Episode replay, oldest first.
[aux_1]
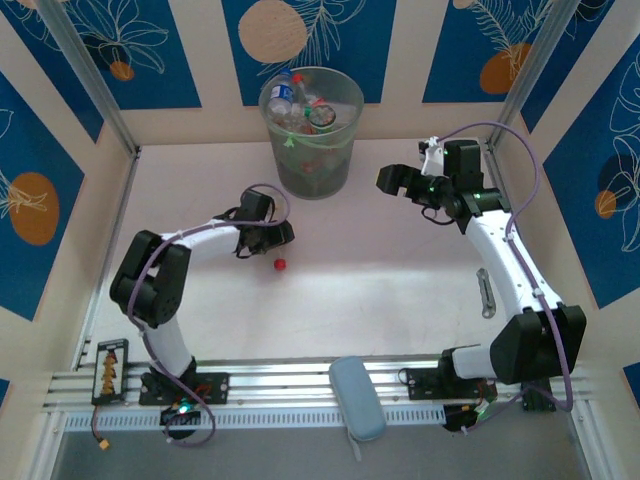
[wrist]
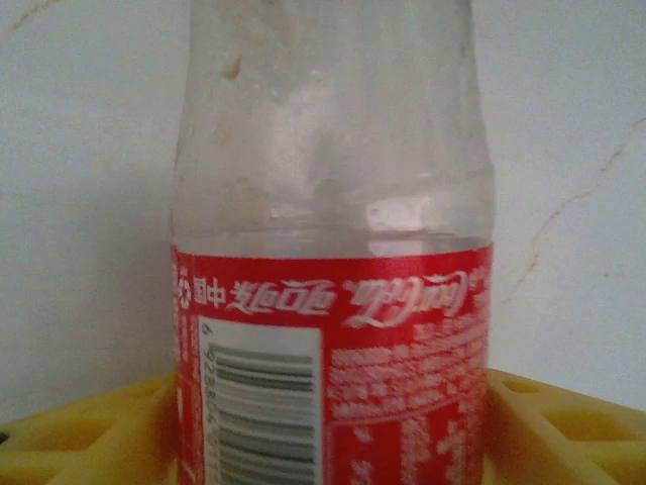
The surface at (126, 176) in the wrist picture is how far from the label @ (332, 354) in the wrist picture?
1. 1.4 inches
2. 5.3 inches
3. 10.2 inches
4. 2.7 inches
4
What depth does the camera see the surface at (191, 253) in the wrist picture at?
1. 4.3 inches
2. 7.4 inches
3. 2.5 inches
3
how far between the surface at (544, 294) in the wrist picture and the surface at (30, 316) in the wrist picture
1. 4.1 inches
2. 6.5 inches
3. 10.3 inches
2
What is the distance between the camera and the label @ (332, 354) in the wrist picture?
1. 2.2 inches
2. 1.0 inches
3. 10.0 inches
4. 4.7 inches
1
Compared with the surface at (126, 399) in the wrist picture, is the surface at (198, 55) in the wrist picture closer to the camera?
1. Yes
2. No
2
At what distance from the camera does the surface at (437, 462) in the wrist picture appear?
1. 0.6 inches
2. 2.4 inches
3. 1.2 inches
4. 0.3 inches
2
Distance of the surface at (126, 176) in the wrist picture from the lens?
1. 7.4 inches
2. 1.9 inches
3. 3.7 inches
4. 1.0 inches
3
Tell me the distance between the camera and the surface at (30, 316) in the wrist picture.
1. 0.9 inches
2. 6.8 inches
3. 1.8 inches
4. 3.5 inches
4
